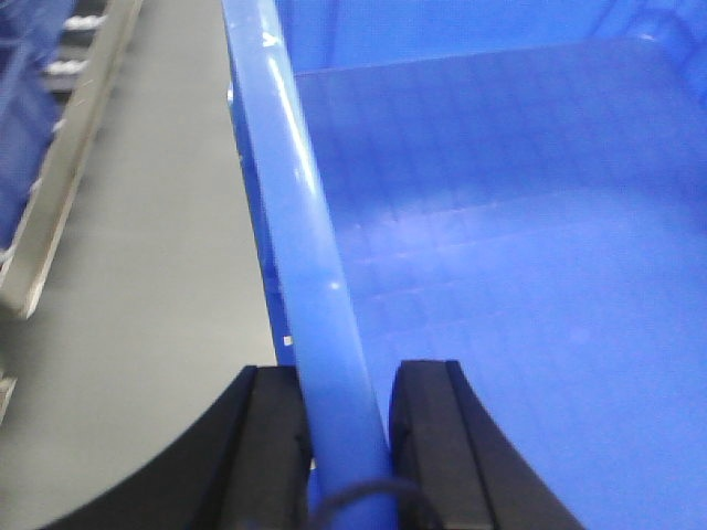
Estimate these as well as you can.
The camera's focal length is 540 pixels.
What is the depth value of pixel [525, 119]? A rough figure will do.

35 cm.

Now determine: pixel [284, 169] or pixel [661, 345], which is farther from the camera?

Pixel [661, 345].

Need depth of pixel [684, 194] from the camera. A rough figure will do.

36 cm.

Check which of pixel [401, 379] and pixel [411, 207] is farther from the camera.

Pixel [411, 207].

How far away does pixel [276, 74] sit from the point where this was shot? A rough figure will do.

13 cm.

